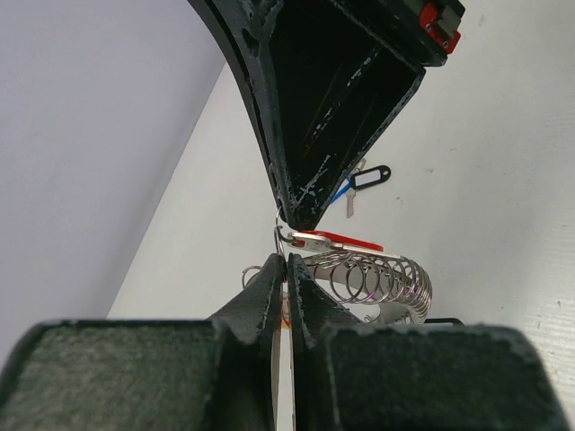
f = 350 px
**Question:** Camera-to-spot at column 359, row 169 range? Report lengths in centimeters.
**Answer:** 41.6cm.

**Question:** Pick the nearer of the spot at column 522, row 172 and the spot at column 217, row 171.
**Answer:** The spot at column 522, row 172.

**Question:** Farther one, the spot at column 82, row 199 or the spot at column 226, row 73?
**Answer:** The spot at column 226, row 73.

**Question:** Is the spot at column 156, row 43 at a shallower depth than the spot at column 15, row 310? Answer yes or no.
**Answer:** No.

